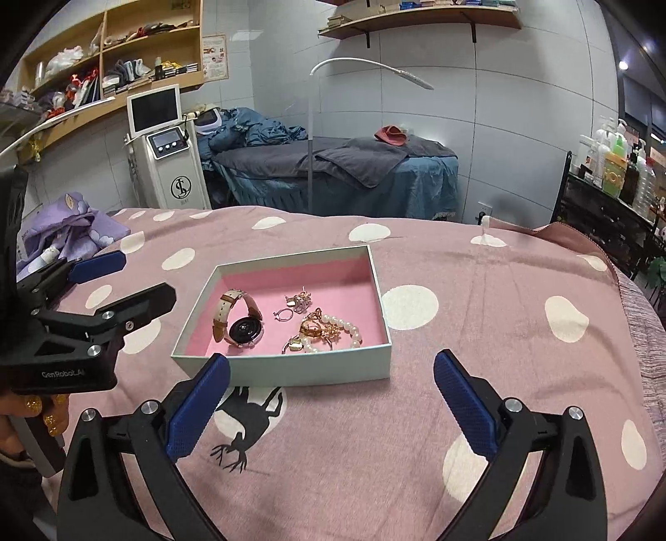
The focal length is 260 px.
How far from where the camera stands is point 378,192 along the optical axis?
822mm

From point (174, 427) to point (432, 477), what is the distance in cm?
16.6

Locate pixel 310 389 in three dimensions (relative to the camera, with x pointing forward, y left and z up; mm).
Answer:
(213, 20, -97)

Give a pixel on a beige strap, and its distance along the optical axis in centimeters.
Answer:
(224, 309), 23.5 centimeters

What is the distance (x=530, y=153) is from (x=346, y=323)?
120.7 cm

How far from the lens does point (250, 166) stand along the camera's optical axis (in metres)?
1.298

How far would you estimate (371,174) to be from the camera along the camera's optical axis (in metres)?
0.782

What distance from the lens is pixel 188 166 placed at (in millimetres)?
1220

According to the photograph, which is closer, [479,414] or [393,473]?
[479,414]

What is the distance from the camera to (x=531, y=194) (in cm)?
88.4

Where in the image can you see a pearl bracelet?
[348,329]

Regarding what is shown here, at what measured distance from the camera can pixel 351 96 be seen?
4.542 ft

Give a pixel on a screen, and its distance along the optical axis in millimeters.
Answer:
[167,140], 1068 millimeters

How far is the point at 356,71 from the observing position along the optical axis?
1.246 m

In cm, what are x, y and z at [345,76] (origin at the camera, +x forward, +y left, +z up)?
(132.1, -8.5, 137.8)

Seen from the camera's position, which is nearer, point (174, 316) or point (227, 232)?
point (174, 316)

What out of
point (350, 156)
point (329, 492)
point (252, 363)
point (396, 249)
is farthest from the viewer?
point (350, 156)

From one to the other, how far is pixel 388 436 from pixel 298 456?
71 millimetres

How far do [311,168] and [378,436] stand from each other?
777 millimetres

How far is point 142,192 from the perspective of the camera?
117.6 centimetres
